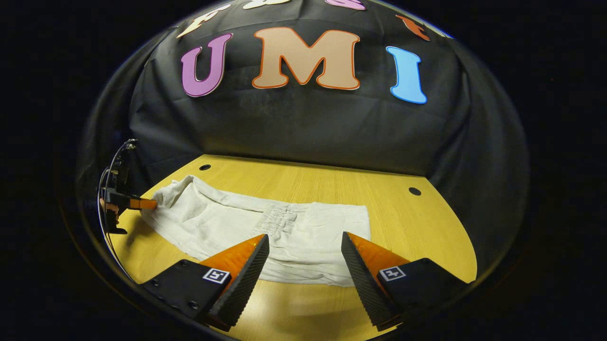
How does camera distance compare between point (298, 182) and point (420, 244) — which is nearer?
point (420, 244)

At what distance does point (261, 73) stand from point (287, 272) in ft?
2.068

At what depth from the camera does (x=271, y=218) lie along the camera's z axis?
299 mm

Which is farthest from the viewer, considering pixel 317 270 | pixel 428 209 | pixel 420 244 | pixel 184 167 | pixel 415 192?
pixel 184 167

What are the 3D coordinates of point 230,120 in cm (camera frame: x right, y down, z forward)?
(-30.4, -25.4, 54.3)

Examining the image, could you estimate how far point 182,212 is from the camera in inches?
11.66

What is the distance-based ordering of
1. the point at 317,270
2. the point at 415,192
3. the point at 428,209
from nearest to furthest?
the point at 317,270 < the point at 428,209 < the point at 415,192

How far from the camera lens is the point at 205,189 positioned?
1.290ft

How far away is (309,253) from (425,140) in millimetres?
630

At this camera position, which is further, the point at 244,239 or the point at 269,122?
the point at 269,122

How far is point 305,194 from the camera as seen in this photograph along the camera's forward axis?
460mm

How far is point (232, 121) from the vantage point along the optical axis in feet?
1.798

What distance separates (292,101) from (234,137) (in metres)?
0.297

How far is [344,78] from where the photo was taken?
16.41 inches

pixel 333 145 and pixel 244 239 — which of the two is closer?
pixel 244 239

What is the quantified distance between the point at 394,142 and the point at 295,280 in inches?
23.57

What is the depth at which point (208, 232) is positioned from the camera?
26.6cm

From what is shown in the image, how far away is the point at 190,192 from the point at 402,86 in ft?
2.732

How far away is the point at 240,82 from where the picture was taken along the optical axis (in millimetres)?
434

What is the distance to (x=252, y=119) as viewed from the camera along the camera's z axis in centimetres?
53.5

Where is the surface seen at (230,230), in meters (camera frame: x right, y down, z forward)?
(-0.161, 0.139, 0.286)

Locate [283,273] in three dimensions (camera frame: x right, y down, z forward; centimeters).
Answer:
(-3.6, 19.3, 20.7)

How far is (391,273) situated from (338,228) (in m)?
0.248
